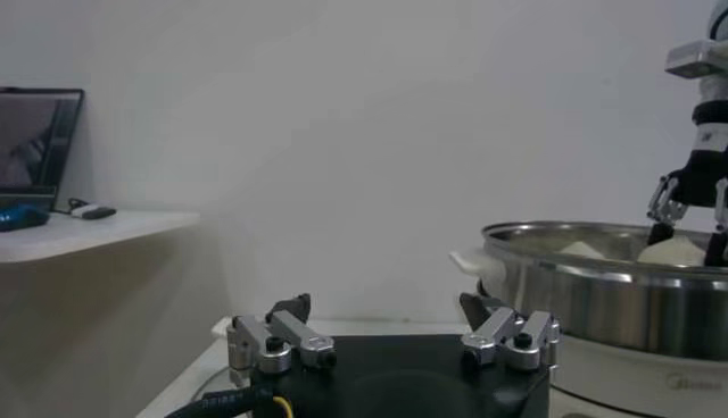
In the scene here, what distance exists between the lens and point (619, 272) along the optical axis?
0.302 metres

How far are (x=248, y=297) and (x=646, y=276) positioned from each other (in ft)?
2.135

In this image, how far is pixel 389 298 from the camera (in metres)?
0.731

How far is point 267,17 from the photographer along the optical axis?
683mm

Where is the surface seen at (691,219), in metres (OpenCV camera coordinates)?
(0.605, 0.009, 0.688)

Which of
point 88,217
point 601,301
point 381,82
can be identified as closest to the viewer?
point 601,301

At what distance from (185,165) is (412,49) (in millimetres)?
478

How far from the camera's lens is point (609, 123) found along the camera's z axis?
675mm

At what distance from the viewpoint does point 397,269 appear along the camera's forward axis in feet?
2.374

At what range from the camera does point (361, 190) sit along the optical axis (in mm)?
710

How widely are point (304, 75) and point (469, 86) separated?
0.992ft

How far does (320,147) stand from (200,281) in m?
0.358

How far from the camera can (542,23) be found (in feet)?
2.171

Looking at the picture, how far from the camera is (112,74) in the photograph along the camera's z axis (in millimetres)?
708

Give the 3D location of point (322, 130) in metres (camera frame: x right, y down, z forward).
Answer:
(-0.078, -0.159, 0.700)

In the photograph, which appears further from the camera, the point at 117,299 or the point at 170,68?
the point at 117,299

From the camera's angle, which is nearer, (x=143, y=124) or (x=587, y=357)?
(x=587, y=357)
